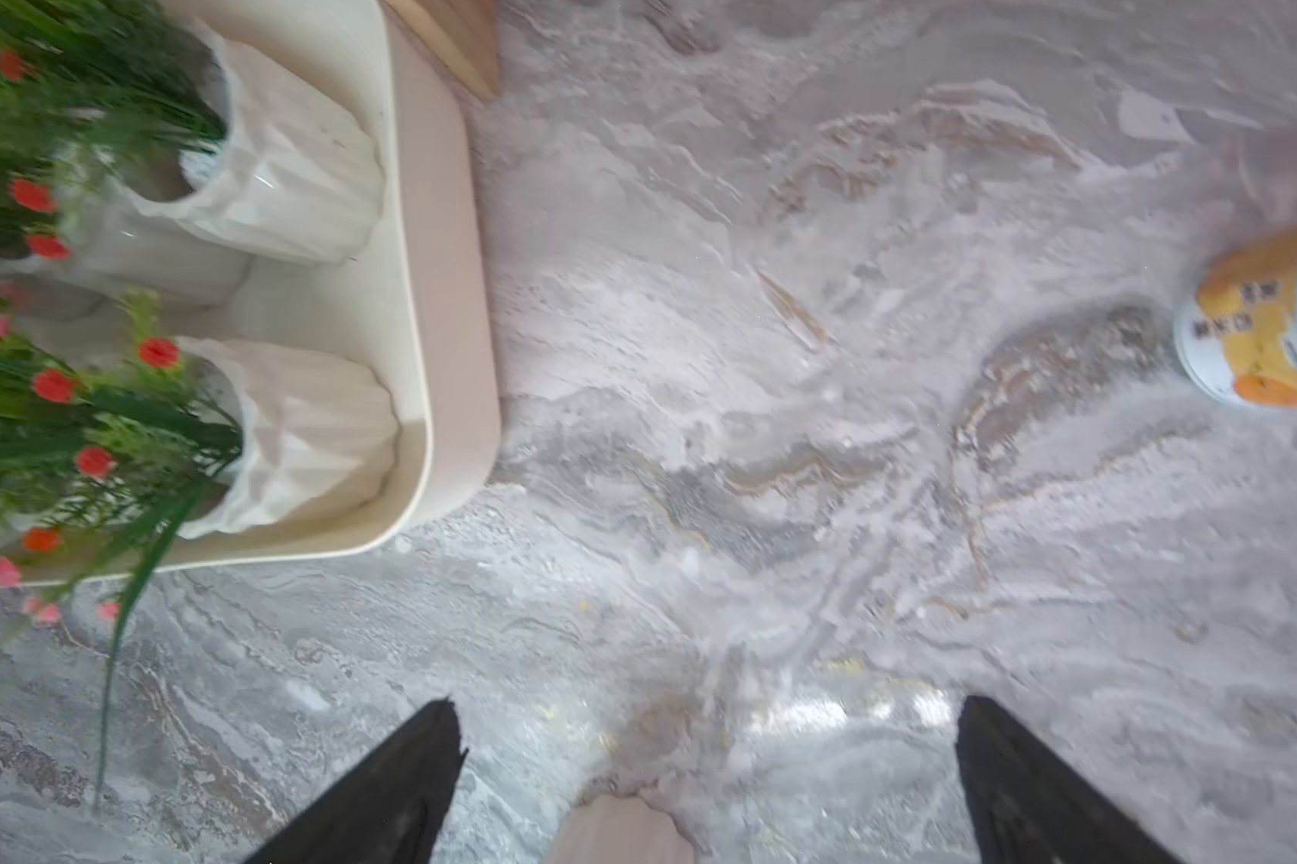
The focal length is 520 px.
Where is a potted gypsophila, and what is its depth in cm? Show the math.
Location: (234, 155)
Edge pixels: (129, 205), (207, 28)
Span in the image = sqrt((207 - 129)^2 + (205 - 28)^2) = 193 px
Actual span: about 8.5 cm
Distance from the camera = focal length * actual span / span in the image = 520 * 8.5 / 193 = 22.9 cm
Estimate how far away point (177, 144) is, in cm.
23.8
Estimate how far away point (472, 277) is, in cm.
27.6
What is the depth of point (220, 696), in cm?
33.3
